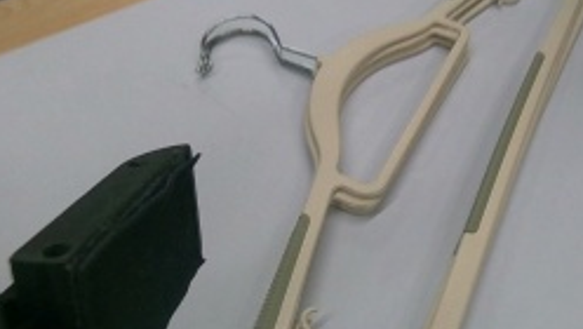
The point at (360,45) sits 32.2 cm from the camera.
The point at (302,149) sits 28.6 cm from the camera.
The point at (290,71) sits 32.6 cm from the camera.
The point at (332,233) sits 25.2 cm from the camera.
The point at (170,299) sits 8.7 cm from the camera.
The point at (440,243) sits 24.5 cm from the camera.
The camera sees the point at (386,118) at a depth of 29.7 cm.
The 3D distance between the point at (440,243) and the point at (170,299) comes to 18.4 cm.
